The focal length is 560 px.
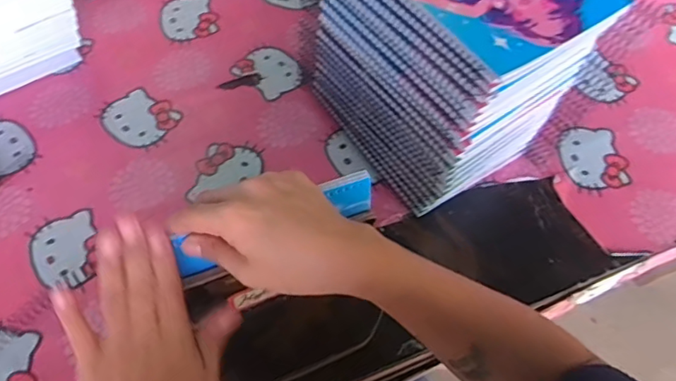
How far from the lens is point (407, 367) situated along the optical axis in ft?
1.747

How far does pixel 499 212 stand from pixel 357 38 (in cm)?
23.7

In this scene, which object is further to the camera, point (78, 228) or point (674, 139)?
point (674, 139)

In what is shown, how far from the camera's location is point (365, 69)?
526mm

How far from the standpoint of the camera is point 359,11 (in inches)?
19.14

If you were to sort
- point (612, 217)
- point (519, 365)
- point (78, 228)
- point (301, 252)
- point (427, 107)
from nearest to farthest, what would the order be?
point (301, 252) < point (519, 365) < point (427, 107) < point (78, 228) < point (612, 217)

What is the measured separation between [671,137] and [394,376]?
1.440ft

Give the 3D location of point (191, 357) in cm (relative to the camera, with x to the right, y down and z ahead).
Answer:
(-10.6, 11.9, 40.3)

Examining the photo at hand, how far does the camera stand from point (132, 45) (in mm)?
682

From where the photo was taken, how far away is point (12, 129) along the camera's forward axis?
61.1 centimetres

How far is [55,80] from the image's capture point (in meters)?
0.648

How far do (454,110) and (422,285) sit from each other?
15.2 centimetres

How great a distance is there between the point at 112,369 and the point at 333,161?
32.2 cm

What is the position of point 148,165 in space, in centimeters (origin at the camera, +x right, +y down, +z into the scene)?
(-20.9, -2.8, 60.0)

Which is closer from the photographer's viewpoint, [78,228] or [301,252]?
[301,252]

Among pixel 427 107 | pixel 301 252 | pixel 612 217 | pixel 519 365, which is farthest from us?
pixel 612 217

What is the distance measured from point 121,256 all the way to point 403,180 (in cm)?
30.1

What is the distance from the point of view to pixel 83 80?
0.650m

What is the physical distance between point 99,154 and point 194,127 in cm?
10.9

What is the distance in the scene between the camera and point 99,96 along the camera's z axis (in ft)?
2.106

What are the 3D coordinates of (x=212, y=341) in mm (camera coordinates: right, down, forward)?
(-93, 109, 411)

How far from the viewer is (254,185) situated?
1.247 feet

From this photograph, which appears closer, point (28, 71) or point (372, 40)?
point (372, 40)
